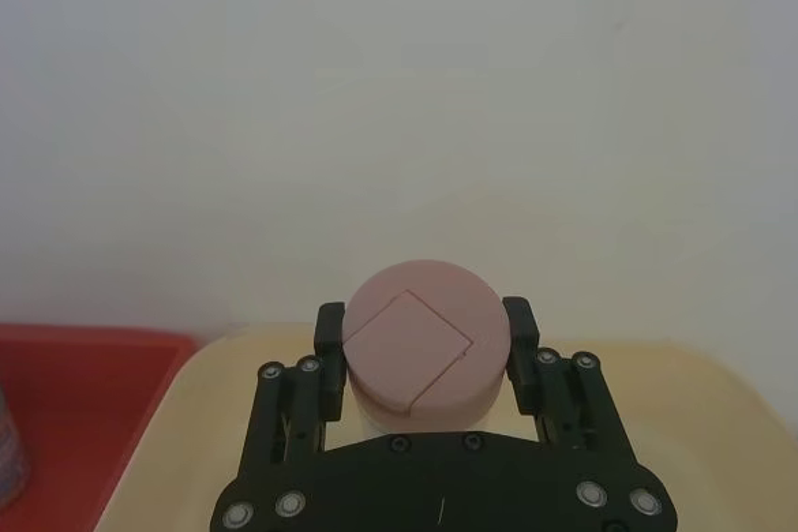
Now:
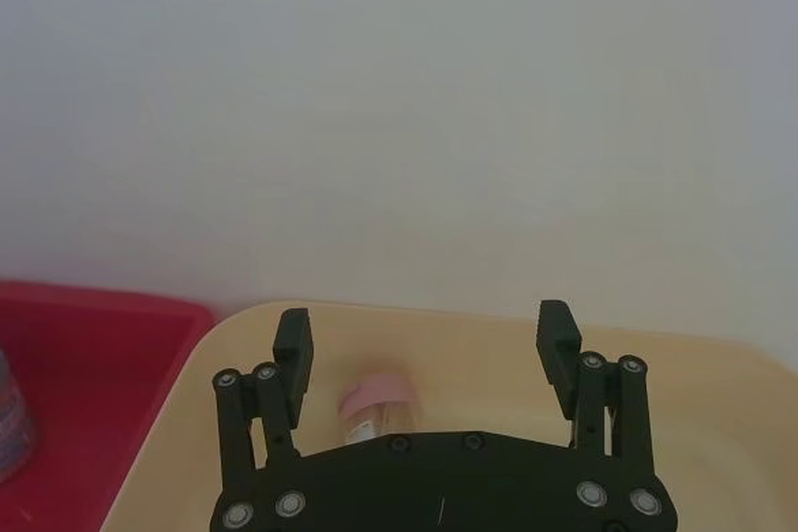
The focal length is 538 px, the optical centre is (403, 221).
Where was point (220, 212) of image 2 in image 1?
[198, 248]
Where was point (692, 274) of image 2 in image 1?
[628, 284]
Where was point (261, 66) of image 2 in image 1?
[229, 116]
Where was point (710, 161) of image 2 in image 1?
[627, 181]
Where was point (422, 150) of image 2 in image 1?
[374, 183]
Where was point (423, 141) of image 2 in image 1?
[375, 175]
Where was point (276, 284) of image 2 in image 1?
[252, 313]
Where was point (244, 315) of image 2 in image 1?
[223, 342]
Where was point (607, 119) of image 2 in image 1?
[533, 148]
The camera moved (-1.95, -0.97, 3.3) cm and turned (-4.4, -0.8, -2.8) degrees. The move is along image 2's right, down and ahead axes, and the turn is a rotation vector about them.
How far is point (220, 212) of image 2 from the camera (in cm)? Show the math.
Same point in image 1: (198, 248)
Lens distortion: small
Without the rotation = (198, 248) rotated by (4.4, 0.8, 2.8) degrees = (207, 197)
Parallax in y = 197 - 212 = -15 px
Pixels from centre = 197 - 221 = -24 px
Depth = (focal length * move down - pixels from centre * move ahead) / parallax = (538 * (-0.97) - (-24) * 3.3) / (-15) = (-521.86 - (-79.2)) / (-15) = -442.66 / (-15) = 29.5 cm
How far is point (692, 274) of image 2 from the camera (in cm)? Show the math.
Same point in image 1: (628, 284)
Lens distortion: small
Without the rotation = (628, 284) rotated by (4.4, 0.8, 2.8) degrees = (633, 254)
Parallax in x = 633 - 692 = -59 px
Pixels from centre = 633 - 403 = 230 px
Depth = (focal length * move right - pixels from centre * move ahead) / parallax = (538 * (-1.95) - 230 * 3.3) / (-59) = (-1049.1 - 759) / (-59) = -1808.1 / (-59) = 30.6 cm
